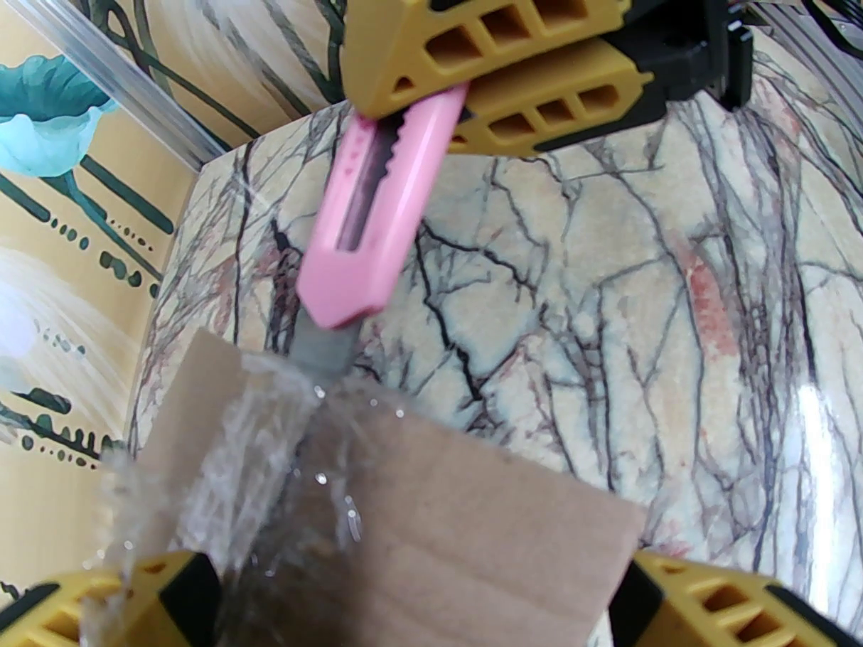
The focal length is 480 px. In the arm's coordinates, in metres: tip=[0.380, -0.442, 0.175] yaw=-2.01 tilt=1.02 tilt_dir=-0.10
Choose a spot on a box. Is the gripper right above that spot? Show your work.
Box: at (441, 569)
Where the gripper would land: (389, 568)
Error right in the picture ≈ 0.011 m
Error up in the picture ≈ 0.000 m
Picture right, in the arm's axes = (cos(yaw), sin(yaw)) = (cos(-2.01), sin(-2.01)) = (-0.425, -0.905)
Picture up, in the arm's axes = (-sin(yaw), cos(yaw)) = (0.905, -0.425)
Move = error right · picture right + error up · picture up = 0.011 · (-0.425, -0.905) + 0.000 · (0.905, -0.425) = (-0.005, -0.010) m
Goal = tip + move = (0.380, -0.442) + (-0.005, -0.010) = (0.375, -0.452) m
Distance to move = √((-0.005)² + (-0.010)²) = 0.011 m
Lined up (within 0.02 m)? 0.011 < 0.02, so yes
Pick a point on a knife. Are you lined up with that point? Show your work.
Knife: at (370, 213)
Where the gripper would land: (389, 568)
Error right in the picture ≈ 0.009 m (measured parallel to the ground, though from here the point appears left of the landing spot)
Error up in the picture ≈ 0.070 m
Picture right, in the arm's axes = (cos(yaw), sin(yaw)) = (cos(-2.01), sin(-2.01)) = (-0.425, -0.905)
Picture up, in the arm's axes = (-sin(yaw), cos(yaw)) = (0.905, -0.425)
Move = error right · picture right + error up · picture up = 0.009 · (-0.425, -0.905) + 0.070 · (0.905, -0.425) = (0.060, -0.038) m
Goal = tip + move = (0.380, -0.442) + (0.060, -0.038) = (0.440, -0.480) m
Distance to move = √(0.060² + (-0.038)²) = 0.071 m
Lined up (within 0.02 m)? 0.071 ≥ 0.02, so no
